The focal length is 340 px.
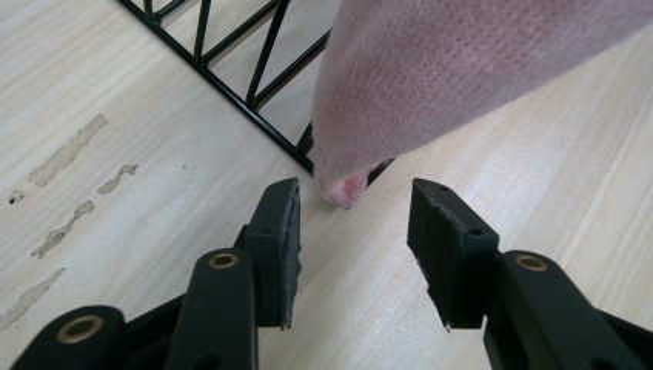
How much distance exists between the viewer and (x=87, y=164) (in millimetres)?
145

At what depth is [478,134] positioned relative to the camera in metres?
0.173

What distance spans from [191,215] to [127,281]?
36mm

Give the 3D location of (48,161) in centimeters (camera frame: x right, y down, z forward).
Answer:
(-12.0, -1.0, 14.3)

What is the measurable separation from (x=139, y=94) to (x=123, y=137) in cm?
2.2

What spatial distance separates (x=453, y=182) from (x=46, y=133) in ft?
0.617

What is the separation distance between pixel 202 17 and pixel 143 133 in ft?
0.188

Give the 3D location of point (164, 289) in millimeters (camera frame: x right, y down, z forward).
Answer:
(-67, 43, 138)

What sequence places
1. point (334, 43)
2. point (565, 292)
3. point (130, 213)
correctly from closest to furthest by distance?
point (565, 292) → point (334, 43) → point (130, 213)

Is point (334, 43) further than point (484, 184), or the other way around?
point (484, 184)

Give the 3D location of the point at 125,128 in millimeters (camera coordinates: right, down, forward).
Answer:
(-91, -26, 150)

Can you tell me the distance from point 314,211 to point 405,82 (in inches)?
3.61

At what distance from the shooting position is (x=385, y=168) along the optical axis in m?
0.161

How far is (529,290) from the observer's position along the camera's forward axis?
61 millimetres

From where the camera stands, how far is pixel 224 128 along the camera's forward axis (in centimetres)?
15.6

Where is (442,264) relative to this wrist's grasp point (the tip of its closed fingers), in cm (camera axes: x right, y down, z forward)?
(1.9, 1.2, -3.1)

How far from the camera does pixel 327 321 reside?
0.144m

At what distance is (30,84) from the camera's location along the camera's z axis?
150mm

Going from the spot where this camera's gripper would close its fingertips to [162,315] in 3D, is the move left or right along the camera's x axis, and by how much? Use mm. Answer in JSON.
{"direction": "left", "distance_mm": 42}

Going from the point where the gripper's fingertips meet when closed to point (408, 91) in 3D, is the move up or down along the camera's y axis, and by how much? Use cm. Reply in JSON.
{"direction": "up", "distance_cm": 2.7}

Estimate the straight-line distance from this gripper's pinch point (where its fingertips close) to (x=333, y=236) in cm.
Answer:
4.2

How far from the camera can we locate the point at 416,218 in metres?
0.103

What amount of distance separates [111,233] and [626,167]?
0.845ft

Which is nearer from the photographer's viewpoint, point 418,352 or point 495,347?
point 495,347

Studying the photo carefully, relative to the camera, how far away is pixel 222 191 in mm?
149

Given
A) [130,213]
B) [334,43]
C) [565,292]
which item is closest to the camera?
[565,292]

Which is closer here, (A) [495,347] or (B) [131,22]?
(A) [495,347]
